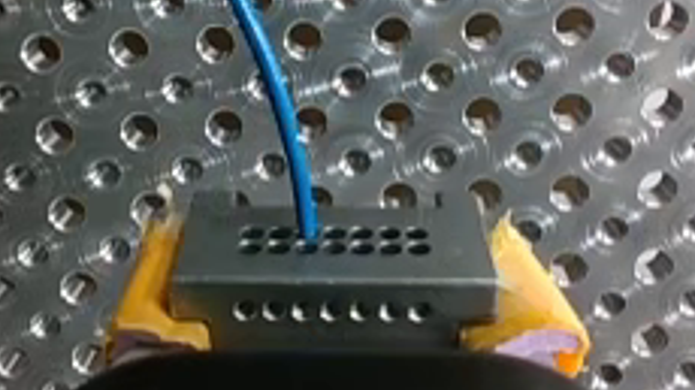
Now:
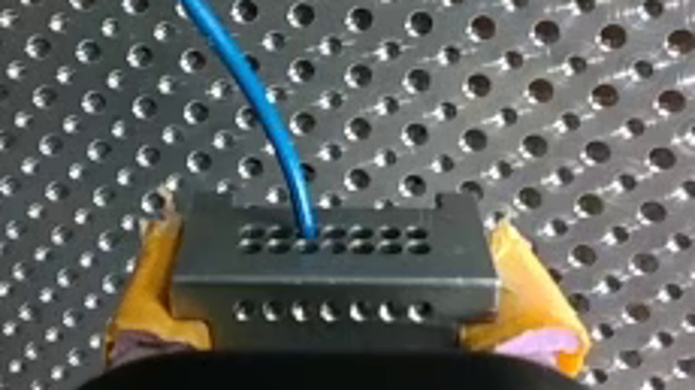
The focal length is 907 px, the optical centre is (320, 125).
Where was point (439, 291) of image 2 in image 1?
moved
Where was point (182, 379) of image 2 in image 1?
on the gripper
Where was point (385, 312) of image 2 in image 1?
moved
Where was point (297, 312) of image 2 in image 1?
moved
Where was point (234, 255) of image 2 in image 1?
on the gripper
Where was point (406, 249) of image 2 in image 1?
on the gripper
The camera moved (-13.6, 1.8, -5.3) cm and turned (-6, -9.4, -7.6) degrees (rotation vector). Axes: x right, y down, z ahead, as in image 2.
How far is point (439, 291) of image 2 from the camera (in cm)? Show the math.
Same point in image 1: it moved, so can't triangulate
Depth: about 11.2 cm
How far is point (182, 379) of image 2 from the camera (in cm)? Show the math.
Same point in image 1: it moves with the camera, so can't triangulate
Depth: about 8.2 cm
